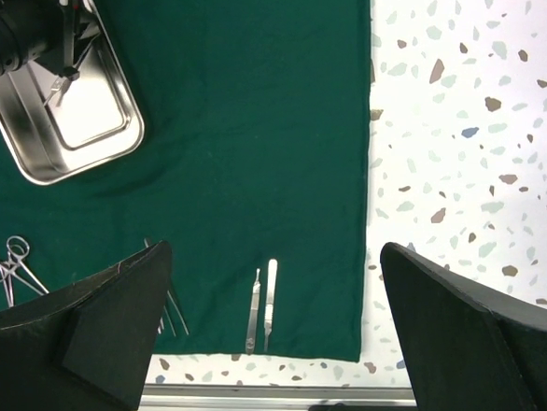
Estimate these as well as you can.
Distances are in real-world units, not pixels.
A straight line from pixel (432, 28) to pixel (77, 286) would be 44 cm long.
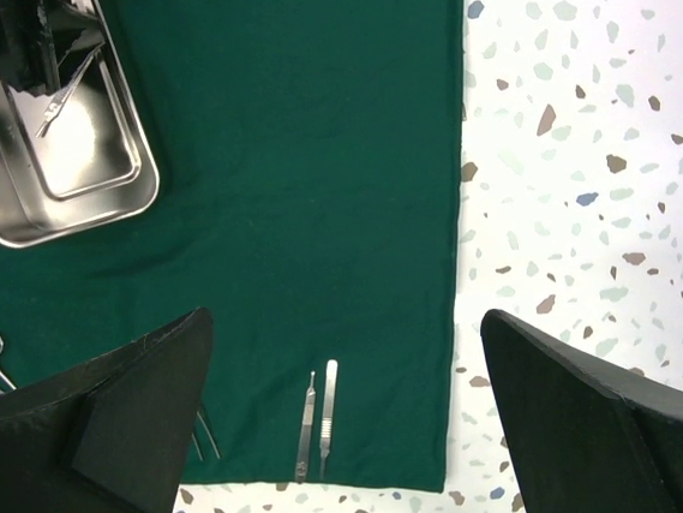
A straight line from pixel (427, 115) to pixel (489, 125) would be 5 cm long.
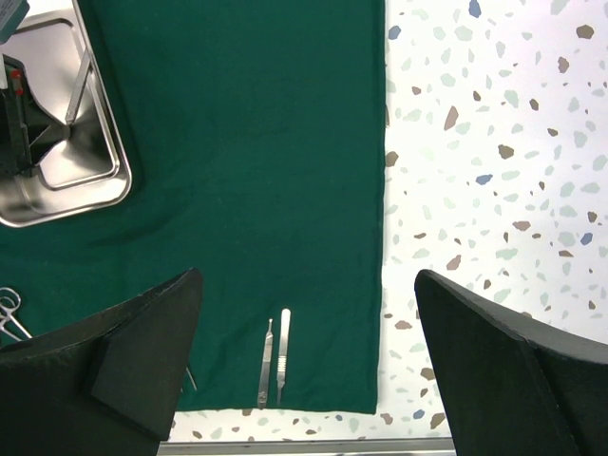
A straight line from pixel (580, 52) to pixel (478, 153) would be 15 cm long.
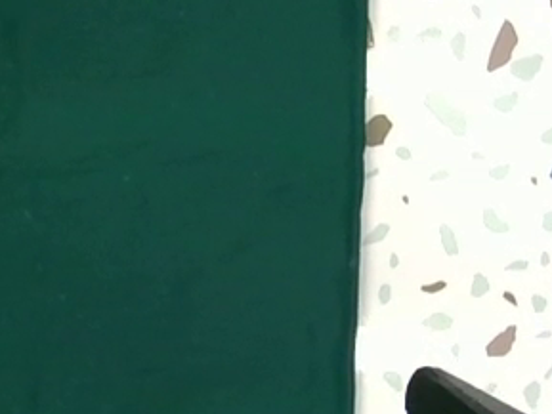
A straight line from pixel (50, 193) to pixel (342, 254) would be 17 cm long.
